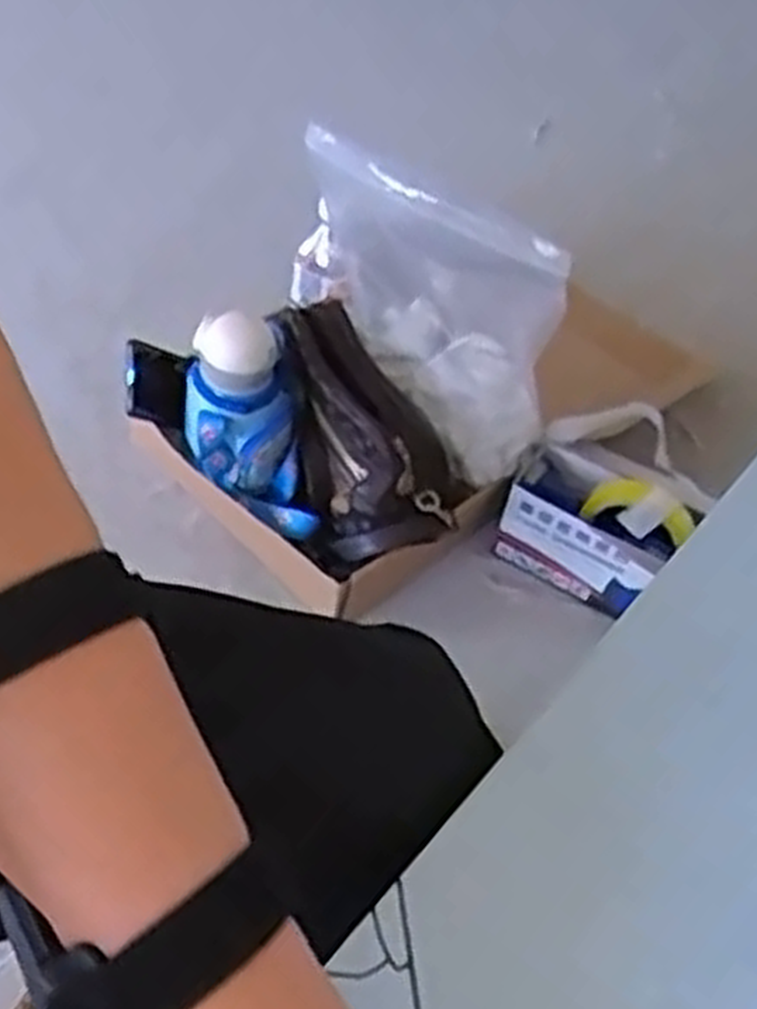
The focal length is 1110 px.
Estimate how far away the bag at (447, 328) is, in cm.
103.0
